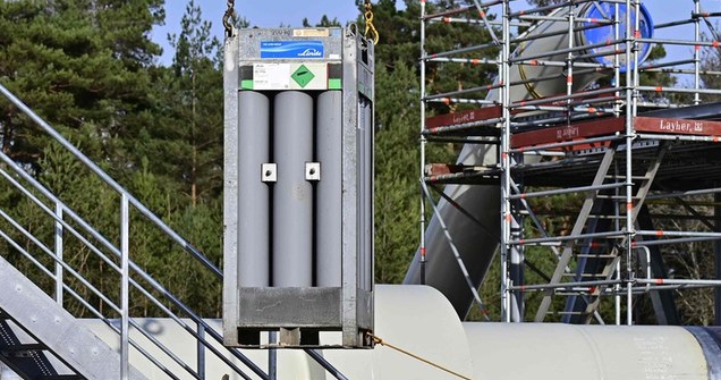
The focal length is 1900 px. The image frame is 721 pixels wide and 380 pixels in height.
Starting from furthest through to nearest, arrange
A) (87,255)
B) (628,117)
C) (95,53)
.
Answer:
(95,53) > (87,255) > (628,117)

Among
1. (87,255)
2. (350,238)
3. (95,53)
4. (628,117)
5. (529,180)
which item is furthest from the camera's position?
(95,53)

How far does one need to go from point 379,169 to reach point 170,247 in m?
5.68

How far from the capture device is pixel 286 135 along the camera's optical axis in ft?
37.7

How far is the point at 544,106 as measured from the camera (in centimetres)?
2596

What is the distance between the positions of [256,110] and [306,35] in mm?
553

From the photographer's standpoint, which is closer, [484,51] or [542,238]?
[542,238]

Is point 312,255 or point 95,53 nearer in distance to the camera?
point 312,255

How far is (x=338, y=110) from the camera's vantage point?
11.4m

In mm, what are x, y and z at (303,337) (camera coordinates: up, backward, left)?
(-892, -11487, 347)

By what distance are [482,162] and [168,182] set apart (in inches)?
847

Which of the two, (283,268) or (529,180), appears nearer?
(283,268)

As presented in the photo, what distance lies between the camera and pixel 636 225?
94.5 feet

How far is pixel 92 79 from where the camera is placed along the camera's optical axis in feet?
161

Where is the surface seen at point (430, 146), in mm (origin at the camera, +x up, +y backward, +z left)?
(1169, -51399, -1891)

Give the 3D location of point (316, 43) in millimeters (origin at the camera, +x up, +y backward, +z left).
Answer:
(891, -11531, 266)

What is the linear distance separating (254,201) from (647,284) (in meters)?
12.1

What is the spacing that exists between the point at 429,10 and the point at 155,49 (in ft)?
27.4

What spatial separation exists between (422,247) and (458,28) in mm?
30877

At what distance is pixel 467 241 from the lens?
29.9 meters

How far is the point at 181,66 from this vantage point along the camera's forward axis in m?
53.0

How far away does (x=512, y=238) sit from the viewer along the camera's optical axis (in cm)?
2635

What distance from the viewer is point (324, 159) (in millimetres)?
11467
